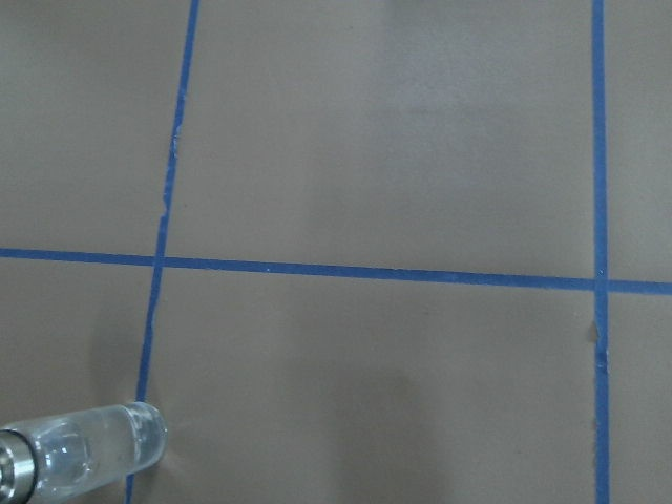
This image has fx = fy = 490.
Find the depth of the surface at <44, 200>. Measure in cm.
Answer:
51.7 centimeters
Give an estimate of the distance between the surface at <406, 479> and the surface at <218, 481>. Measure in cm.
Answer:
16.7 centimeters
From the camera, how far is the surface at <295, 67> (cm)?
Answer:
48.7 centimeters
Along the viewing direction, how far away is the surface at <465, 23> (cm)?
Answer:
46.2 centimeters
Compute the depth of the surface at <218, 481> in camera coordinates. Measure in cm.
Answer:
43.4 centimeters
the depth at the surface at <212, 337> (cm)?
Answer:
45.7 centimeters
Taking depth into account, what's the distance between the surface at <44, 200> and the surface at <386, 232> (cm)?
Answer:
36.6 centimeters
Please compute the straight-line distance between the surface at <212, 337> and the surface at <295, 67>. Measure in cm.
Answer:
27.8 centimeters
